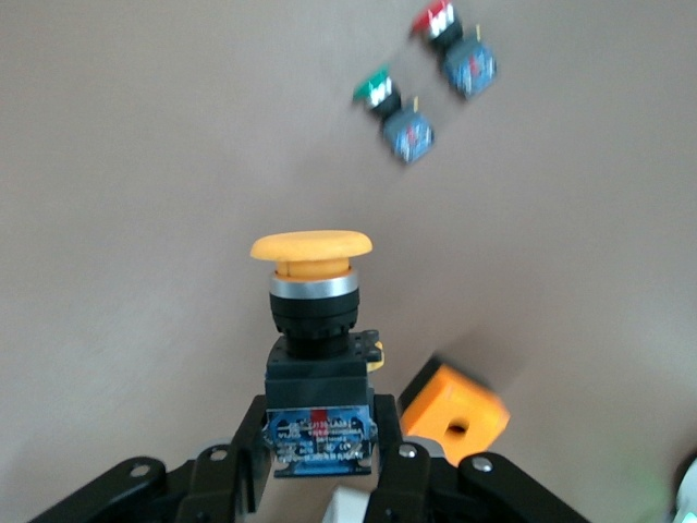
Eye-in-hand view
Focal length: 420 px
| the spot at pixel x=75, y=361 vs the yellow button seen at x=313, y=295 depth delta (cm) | 32.0 |
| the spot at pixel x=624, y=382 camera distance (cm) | 47.8 |
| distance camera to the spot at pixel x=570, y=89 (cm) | 38.1 |
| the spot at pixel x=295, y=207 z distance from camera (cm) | 40.9 |
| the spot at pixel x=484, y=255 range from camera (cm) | 42.8 |
